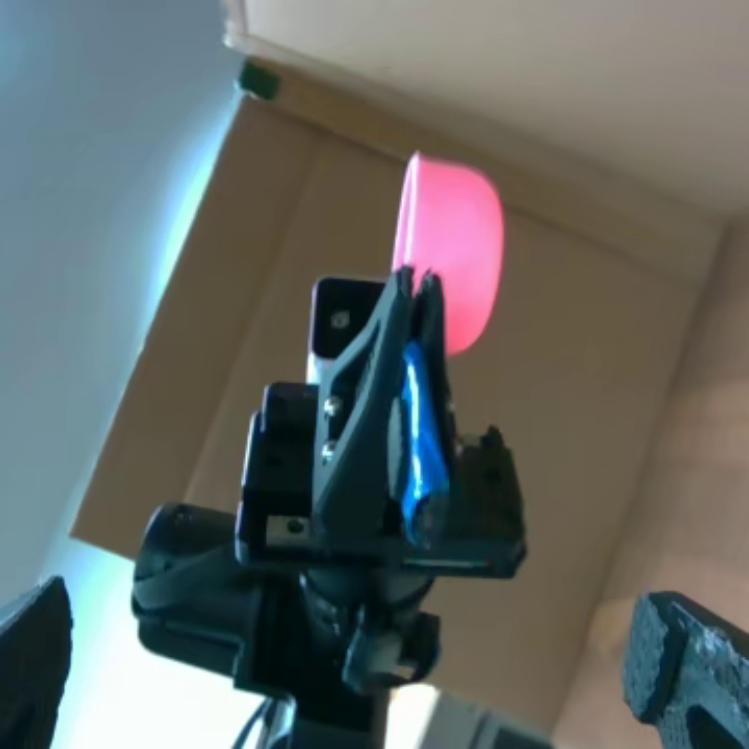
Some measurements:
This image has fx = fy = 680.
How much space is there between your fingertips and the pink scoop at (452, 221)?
About 14.8 cm
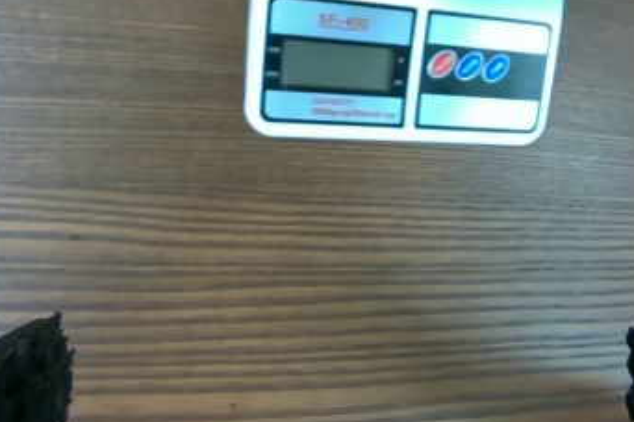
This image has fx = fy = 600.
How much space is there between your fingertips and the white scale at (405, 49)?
About 19.8 cm
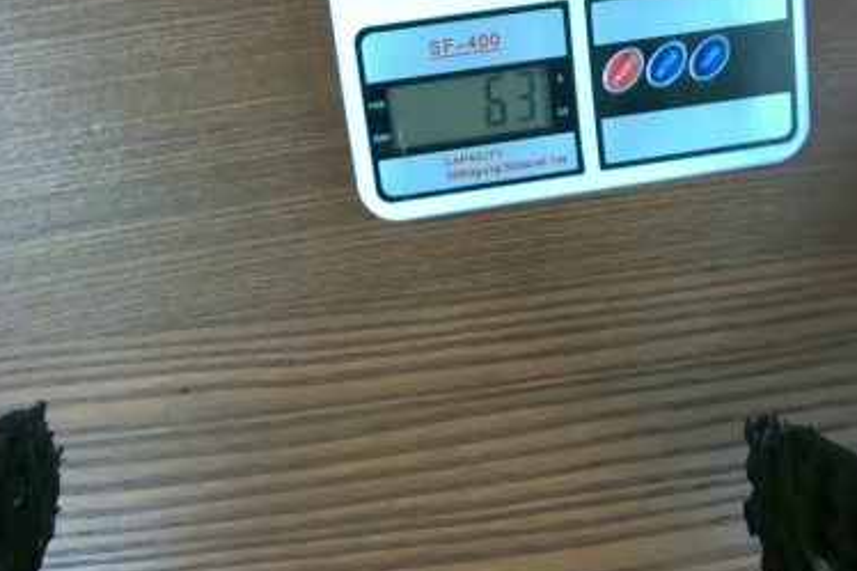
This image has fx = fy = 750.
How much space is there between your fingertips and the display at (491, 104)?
About 15.8 cm
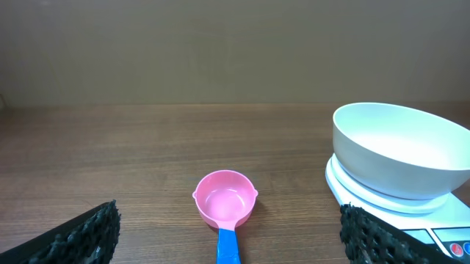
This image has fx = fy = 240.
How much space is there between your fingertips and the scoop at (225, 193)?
About 23.7 cm
